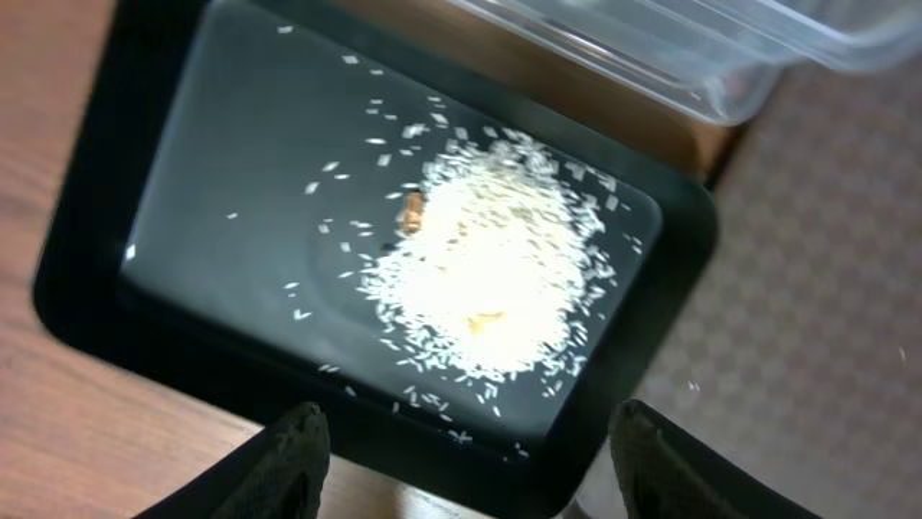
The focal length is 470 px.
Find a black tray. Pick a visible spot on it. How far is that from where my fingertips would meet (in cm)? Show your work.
Where the fingertips would meet: at (459, 426), depth ≈ 9.5 cm
Black tray: at (177, 315), depth ≈ 25.0 cm
Forward = object depth - fingertip depth = 25.0 - 9.5 = 15.5 cm
Right of the fingertips ≈ -15.4 cm
Down from the fingertips ≈ -0.5 cm
Total distance = sqrt(forward^2 + right^2 + down^2) = sqrt(15.5^2 + (-15.4)^2 + (-0.5)^2) = 21.9 cm
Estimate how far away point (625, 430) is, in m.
0.09
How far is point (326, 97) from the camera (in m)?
0.23
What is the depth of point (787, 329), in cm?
25.5
